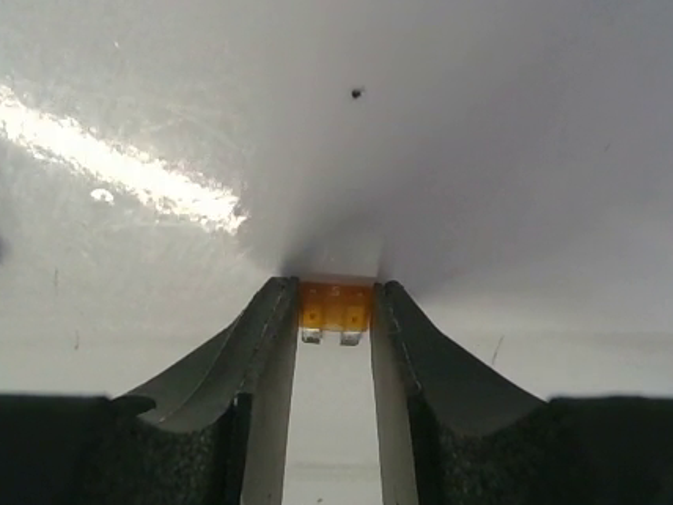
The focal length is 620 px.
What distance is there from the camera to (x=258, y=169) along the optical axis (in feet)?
0.436

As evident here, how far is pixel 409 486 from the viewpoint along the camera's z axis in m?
0.071

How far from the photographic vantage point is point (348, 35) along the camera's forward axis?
11.6cm

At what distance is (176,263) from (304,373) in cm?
4.6

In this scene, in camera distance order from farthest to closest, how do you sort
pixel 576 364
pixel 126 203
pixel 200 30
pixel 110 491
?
pixel 576 364 > pixel 126 203 > pixel 200 30 > pixel 110 491

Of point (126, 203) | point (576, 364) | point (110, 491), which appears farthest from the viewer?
point (576, 364)

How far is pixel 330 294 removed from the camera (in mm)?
150

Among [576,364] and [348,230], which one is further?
[576,364]

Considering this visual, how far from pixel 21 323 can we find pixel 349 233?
88 millimetres

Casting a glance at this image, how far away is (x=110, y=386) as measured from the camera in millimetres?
171

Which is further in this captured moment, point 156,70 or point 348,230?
point 348,230

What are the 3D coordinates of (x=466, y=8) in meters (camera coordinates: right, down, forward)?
(0.024, -0.046, 0.113)

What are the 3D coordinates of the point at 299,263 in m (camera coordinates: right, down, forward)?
(-0.009, 0.002, 0.147)

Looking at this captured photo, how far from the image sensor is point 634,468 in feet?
0.104

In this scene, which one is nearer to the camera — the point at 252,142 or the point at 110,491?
the point at 110,491

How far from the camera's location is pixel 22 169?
5.26 inches

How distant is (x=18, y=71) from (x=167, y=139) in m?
0.031

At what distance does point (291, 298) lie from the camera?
0.128 m

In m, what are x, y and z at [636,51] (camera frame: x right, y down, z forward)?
(0.059, -0.039, 0.117)

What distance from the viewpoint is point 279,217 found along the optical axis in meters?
0.140

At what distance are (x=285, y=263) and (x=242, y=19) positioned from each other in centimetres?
5.7

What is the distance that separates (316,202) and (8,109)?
67 mm
